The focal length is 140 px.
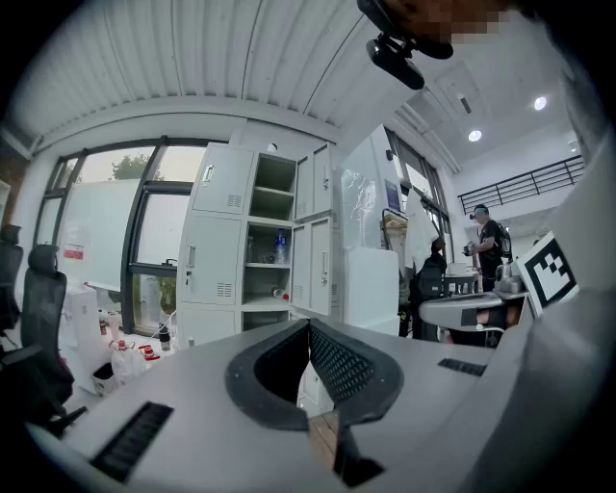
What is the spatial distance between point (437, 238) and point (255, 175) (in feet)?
5.21

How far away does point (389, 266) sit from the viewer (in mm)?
978

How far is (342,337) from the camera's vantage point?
79mm

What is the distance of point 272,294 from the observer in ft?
3.02

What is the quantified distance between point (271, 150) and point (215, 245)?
0.69m

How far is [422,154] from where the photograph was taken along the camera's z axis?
3651 millimetres

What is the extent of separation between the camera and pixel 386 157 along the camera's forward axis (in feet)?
6.80

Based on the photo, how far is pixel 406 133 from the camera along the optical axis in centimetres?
306.4

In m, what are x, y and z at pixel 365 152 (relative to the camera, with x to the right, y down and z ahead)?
(0.849, -1.410, 1.836)

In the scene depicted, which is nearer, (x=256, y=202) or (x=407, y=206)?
(x=256, y=202)

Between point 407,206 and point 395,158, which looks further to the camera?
point 395,158

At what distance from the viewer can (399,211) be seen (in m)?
1.89

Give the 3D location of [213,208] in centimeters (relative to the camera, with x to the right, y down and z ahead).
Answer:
(-47.7, -20.1, 64.8)

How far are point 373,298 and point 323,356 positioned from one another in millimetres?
946

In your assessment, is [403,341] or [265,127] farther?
[265,127]

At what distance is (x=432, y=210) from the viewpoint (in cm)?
314.9

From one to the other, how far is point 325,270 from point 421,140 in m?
5.51

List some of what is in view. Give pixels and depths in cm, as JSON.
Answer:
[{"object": "bottle", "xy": [280, 249], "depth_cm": 84.3}]
